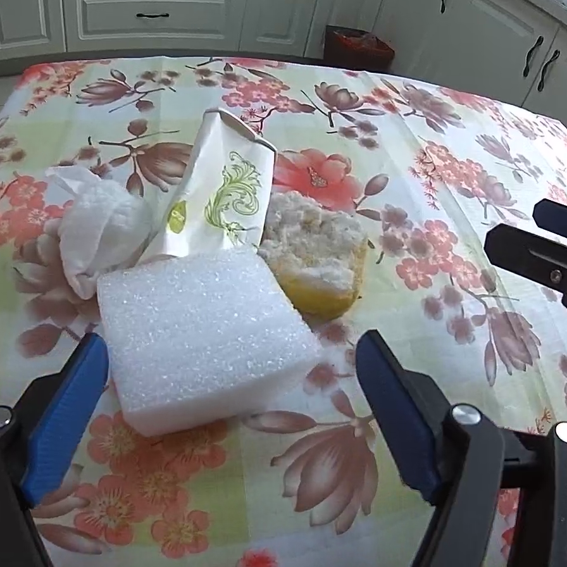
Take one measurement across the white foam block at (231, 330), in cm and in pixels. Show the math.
Real size: about 6.5 cm
Opposite edges: (110, 360), (298, 314)
Size in pixels = sqrt((298 - 110)^2 + (360 - 314)^2) = 194 px
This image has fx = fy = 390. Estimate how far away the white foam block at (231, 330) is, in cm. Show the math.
Distance = focal length * real size / size in pixels = 390 * 6.5 / 194 = 13.1 cm
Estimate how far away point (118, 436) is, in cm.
15.2
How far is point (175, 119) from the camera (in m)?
0.30
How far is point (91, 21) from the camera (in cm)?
132.1
